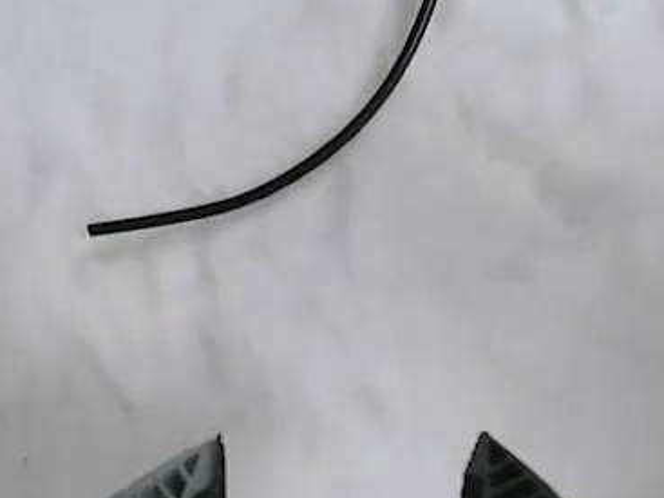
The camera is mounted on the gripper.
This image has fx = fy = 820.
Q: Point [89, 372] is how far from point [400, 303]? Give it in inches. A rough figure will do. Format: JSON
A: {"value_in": 3}
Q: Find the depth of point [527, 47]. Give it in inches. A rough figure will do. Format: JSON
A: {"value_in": 7}
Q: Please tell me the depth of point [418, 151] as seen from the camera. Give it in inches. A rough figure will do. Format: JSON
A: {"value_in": 7}
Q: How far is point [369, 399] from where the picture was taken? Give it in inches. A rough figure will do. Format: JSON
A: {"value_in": 7}
